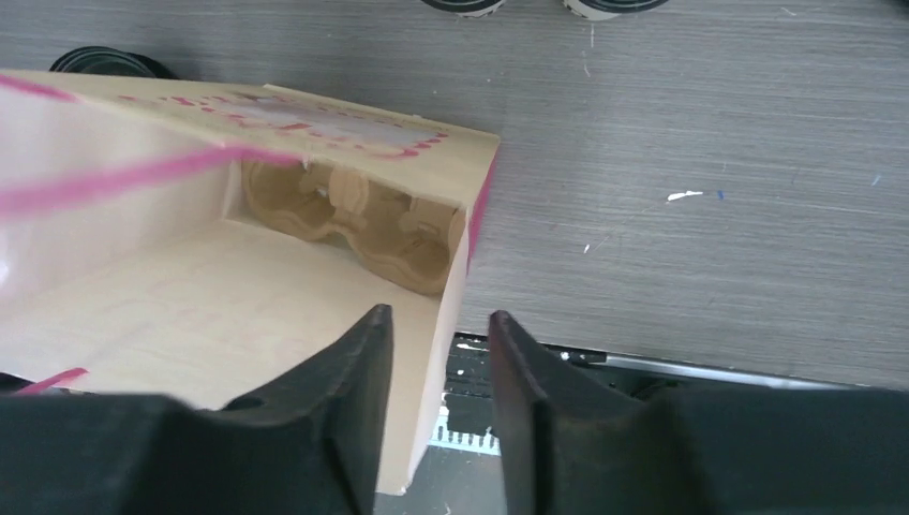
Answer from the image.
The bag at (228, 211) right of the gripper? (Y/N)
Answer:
N
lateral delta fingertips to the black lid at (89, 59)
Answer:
10.8 in left
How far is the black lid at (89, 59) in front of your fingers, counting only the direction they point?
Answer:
roughly 10.6 in
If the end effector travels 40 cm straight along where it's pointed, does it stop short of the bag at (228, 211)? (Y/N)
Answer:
N
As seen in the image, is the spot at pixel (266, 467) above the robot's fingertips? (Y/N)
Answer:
N
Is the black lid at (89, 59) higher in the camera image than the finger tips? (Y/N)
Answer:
Y
